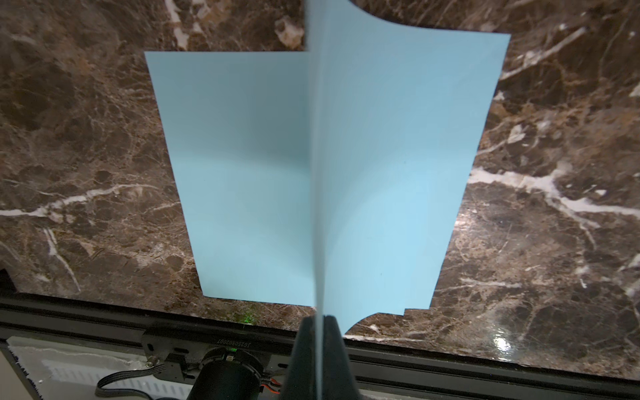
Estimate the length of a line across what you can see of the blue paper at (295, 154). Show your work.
Real size ≈ 21.4 cm
Edges: (163, 126), (463, 191)
Size in pixels = √((463 - 163)² + (191 - 126)²) = 307 px
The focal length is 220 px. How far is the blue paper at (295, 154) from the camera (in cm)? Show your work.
Depth = focal length × real size / size in pixels = 220 × 21.4 / 307 = 15.3 cm
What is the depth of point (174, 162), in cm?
16.7
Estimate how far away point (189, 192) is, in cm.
17.5
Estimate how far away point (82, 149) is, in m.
0.171
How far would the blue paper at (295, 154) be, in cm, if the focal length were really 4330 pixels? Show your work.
Depth = focal length × real size / size in pixels = 4330 × 21.4 / 307 = 301.8 cm
